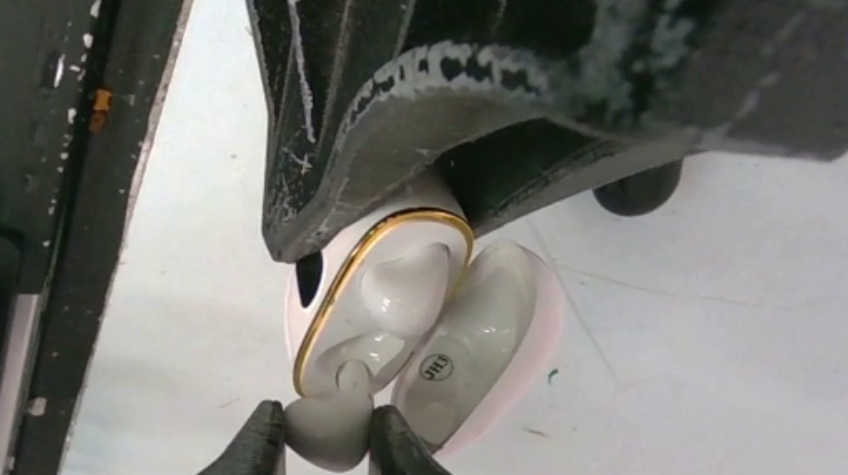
**Question:** How long is the white charging case at pixel (358, 313) from one end to the other? (Unit: centimeters) Round it.
**Answer:** My estimate is 4 centimeters.

**Question:** Looking at this photo, what's the depth of the white charging case at pixel (358, 313)? (Unit: centimeters) Round it.
**Answer:** Approximately 13 centimeters.

**Question:** camera to the earbud at pixel (408, 281) distance pls
(Unit: centimeters) Round it.
**Answer:** It's 13 centimeters away.

**Question:** Would the white charging case at pixel (358, 313) make it through a 1 centimeter-wide passage? (yes/no)
**Answer:** No

**Question:** 3 centimeters of clearance, enough for the earbud at pixel (408, 281)? (yes/no)
**Answer:** Yes

